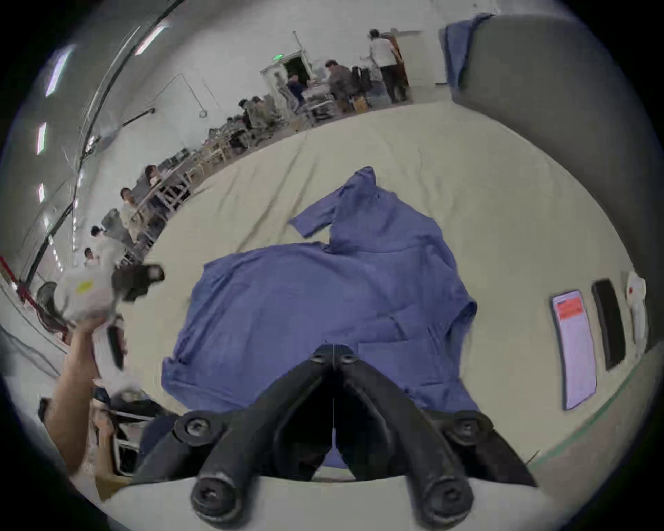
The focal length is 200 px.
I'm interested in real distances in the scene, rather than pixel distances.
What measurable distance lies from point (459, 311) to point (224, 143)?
5.836m

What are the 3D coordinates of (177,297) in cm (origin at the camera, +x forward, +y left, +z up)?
(44.8, 44.3, -9.1)

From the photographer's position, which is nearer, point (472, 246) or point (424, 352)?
point (424, 352)

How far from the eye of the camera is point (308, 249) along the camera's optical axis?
36.9 centimetres

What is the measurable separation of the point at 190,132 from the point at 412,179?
924.4 centimetres

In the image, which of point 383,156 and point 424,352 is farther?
point 383,156

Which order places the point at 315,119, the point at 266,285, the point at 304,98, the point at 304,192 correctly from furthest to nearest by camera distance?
the point at 315,119, the point at 304,98, the point at 304,192, the point at 266,285

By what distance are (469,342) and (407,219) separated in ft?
0.737

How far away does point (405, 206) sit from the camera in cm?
35.1

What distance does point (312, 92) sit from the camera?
2.412 m

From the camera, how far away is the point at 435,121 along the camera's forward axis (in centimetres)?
59.7

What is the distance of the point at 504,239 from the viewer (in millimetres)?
242

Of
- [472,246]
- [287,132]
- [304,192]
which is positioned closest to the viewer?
[472,246]

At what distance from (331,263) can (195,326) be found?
330 mm

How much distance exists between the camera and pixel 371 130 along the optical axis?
27.00 inches

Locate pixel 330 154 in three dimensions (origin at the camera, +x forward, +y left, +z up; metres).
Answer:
(0.632, 0.005, 0.396)

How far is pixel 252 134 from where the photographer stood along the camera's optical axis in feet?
12.568

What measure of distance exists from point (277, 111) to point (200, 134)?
4021 millimetres

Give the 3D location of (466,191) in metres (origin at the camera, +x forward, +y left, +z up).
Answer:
(0.328, -0.279, 0.154)

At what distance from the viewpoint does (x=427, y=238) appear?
284 mm

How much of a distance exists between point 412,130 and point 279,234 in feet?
2.045

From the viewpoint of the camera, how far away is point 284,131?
3.957 meters
